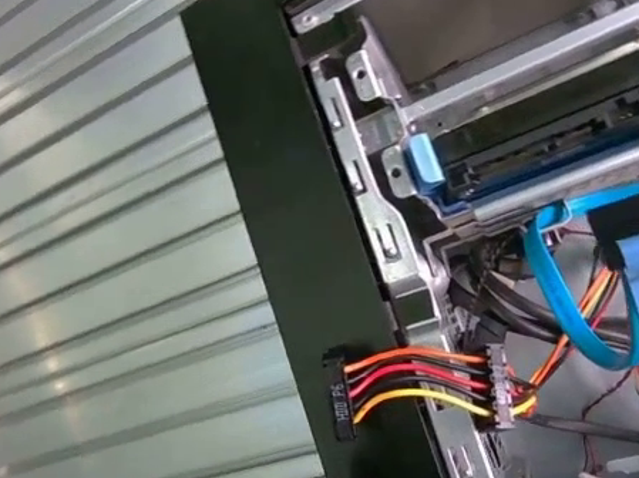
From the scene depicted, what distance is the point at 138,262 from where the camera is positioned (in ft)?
1.295

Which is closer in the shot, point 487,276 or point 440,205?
point 440,205

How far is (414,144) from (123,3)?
12.51 inches

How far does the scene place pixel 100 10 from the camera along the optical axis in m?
0.412

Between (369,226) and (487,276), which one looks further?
(487,276)

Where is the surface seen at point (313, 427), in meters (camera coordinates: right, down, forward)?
(-0.002, 0.060, 0.176)

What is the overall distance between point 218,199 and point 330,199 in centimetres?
21.1

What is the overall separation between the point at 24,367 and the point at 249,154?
13.16 inches

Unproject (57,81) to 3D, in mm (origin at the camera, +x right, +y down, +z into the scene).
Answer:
(-199, -119, 420)

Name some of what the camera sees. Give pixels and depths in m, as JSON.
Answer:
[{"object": "bare steel drive cage", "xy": [500, 37], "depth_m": 0.318}]

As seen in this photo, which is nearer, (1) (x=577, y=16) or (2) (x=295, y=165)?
(2) (x=295, y=165)

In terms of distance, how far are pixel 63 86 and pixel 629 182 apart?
1.244ft

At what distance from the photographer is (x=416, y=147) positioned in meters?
0.180

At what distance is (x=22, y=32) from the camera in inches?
17.04

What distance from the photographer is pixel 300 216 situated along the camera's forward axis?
0.590 feet

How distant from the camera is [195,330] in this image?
376 millimetres

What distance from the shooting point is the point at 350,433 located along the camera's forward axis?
0.158 meters

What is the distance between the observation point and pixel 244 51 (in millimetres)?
188
